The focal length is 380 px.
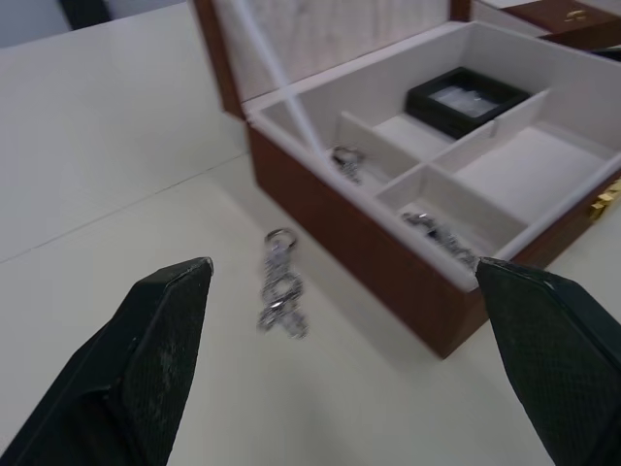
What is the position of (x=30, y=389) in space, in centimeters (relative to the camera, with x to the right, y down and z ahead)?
(-13.5, 7.6, 18.2)

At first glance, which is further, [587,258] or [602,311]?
[587,258]

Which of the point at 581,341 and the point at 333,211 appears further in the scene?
the point at 333,211

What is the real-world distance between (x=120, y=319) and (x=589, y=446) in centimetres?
8.0

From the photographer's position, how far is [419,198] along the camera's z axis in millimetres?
249

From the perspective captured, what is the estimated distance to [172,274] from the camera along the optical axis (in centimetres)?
8.2

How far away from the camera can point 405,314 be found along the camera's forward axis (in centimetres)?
18.8

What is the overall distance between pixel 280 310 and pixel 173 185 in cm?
14.1

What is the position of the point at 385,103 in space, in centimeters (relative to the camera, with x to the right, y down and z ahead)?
(5.9, -10.3, 30.7)

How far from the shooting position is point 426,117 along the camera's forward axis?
309 millimetres

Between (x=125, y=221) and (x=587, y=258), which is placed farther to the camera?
(x=125, y=221)

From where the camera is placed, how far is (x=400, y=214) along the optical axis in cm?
24.3

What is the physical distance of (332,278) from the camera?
0.22 metres

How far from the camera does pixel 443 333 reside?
0.551ft

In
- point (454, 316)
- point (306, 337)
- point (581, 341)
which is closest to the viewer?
point (581, 341)

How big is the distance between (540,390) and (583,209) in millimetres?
146

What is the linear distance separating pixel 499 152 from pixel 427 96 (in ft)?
0.23

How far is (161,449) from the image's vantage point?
0.07 meters

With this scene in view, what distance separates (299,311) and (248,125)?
0.12 m

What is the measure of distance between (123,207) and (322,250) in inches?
5.87

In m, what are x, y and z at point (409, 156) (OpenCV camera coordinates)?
(0.064, -0.049, 0.247)

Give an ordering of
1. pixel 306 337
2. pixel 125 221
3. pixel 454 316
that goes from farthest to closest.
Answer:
pixel 125 221, pixel 306 337, pixel 454 316

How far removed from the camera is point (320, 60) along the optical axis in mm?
275
